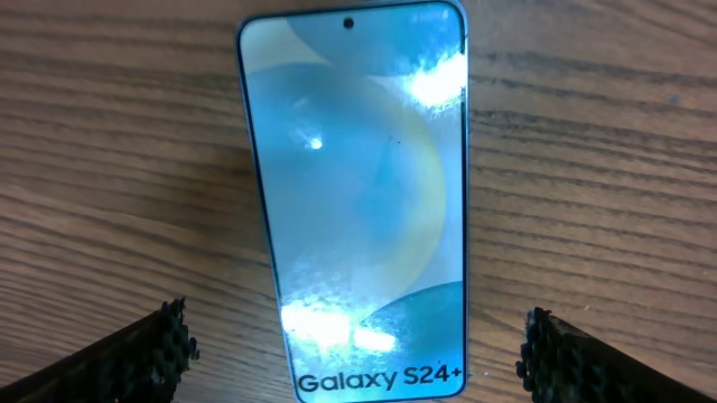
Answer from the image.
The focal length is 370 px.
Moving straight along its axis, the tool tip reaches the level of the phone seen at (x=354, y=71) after 5.4 centimetres.
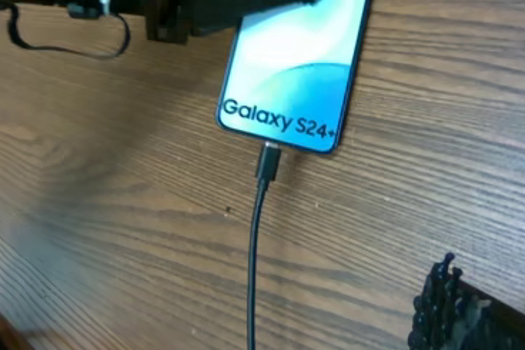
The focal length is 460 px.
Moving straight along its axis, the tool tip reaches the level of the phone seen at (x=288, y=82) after 19.8 centimetres.
